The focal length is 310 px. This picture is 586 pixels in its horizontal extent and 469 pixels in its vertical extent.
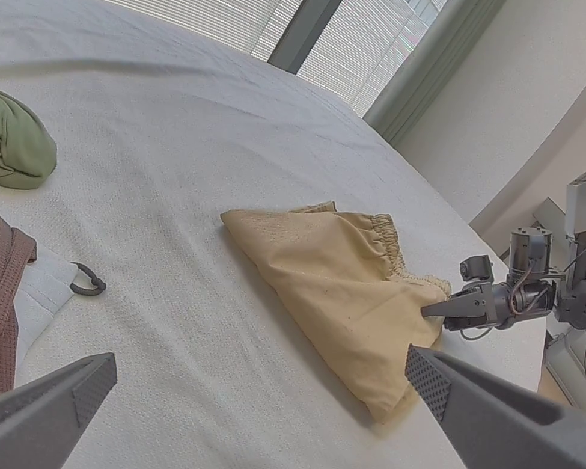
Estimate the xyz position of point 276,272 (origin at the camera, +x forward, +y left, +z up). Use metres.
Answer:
(0.293, 0.015, -0.036)

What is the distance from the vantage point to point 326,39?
1.395 metres

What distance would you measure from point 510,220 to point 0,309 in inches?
108.37

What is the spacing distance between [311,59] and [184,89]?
116.4cm

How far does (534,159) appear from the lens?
1.682 m

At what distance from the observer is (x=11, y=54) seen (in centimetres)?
27.8

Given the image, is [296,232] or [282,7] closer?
[296,232]

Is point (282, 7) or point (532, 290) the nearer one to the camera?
point (532, 290)

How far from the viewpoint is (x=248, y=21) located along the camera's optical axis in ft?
3.972

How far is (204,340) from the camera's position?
23.1cm

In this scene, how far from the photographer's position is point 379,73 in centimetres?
175.0

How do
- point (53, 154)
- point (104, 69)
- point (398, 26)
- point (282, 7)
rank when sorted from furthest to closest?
point (398, 26), point (282, 7), point (104, 69), point (53, 154)

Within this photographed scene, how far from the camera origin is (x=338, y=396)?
267mm

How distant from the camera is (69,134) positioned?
275 mm

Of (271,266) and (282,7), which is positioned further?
(282,7)

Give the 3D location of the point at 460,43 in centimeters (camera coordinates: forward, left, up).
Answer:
(162.3, -109.3, 115.9)

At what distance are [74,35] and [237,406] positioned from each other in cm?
66.3

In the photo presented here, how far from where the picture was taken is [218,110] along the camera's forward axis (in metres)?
0.537

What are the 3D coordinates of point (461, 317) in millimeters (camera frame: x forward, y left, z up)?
(372, -216, -108)

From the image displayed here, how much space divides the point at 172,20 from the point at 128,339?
4.331ft

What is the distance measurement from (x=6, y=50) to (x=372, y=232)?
1.967 feet

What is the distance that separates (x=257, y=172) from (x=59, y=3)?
699 millimetres

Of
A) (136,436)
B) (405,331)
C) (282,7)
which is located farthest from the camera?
(282,7)
